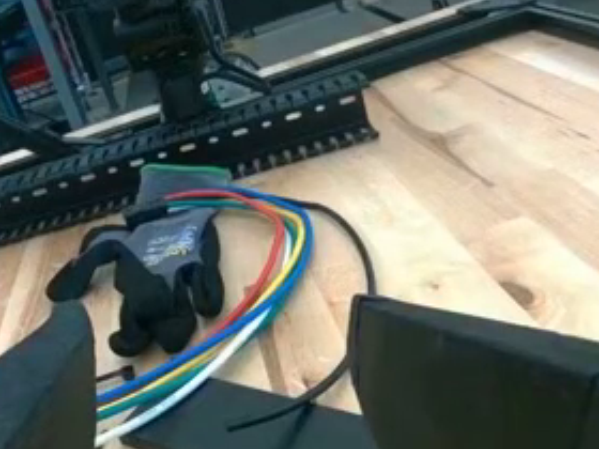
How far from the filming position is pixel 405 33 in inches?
32.51

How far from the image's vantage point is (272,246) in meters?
0.48

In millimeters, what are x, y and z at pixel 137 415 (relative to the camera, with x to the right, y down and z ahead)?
(-86, 101, 358)

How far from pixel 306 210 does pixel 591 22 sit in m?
0.37

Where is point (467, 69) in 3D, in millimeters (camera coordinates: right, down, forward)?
(158, -152, 714)

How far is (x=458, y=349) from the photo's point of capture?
8.6 cm

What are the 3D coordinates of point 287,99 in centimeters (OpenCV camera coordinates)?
(-1.3, -11.5, 64.3)

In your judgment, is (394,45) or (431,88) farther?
(394,45)

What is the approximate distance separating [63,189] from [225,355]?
321 millimetres

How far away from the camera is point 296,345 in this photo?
391mm

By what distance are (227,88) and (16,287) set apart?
37.4 cm

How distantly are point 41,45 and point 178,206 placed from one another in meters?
2.42

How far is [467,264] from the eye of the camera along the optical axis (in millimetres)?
426

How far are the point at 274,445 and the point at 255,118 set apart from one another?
360 millimetres

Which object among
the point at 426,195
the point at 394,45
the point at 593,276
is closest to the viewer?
the point at 593,276

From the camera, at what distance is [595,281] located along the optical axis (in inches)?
15.24

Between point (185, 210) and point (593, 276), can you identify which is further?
point (185, 210)

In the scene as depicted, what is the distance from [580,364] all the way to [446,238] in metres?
0.39

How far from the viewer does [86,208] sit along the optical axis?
0.63 m

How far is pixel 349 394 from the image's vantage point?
1.144 ft

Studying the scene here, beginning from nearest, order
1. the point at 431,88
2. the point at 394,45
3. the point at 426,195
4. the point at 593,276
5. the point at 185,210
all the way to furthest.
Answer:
1. the point at 593,276
2. the point at 426,195
3. the point at 185,210
4. the point at 431,88
5. the point at 394,45

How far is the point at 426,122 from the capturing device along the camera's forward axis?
0.62 m
